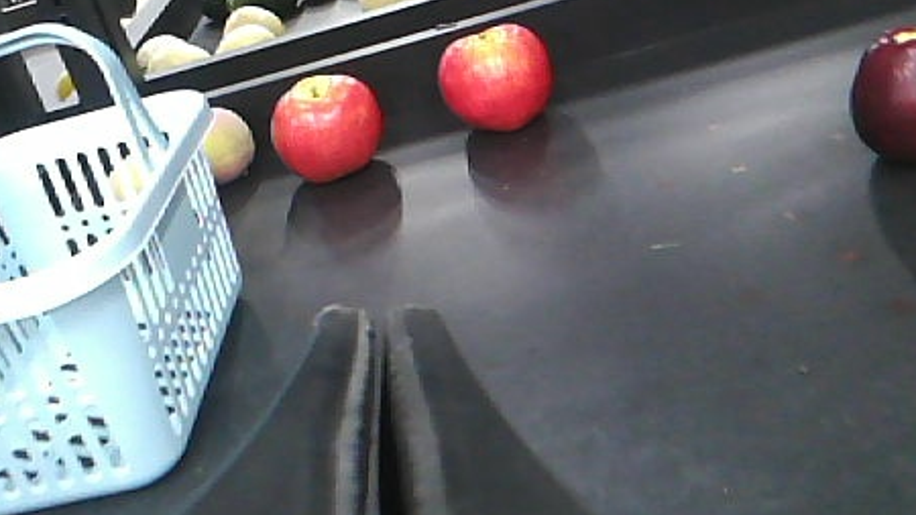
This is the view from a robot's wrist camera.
What's smaller in real life, the red apple or the basket at pixel [25, 316]? Answer: The red apple
Direction in the image for moving the basket at pixel [25, 316] to the red apple? Answer up or down. Answer: Up
Given that the red apple won't move, must the basket at pixel [25, 316] go left or right to reach it? Answer: Right
The red apple stays put; to reach it, must the basket at pixel [25, 316] move farther from the camera or closer to it? Answer: Farther
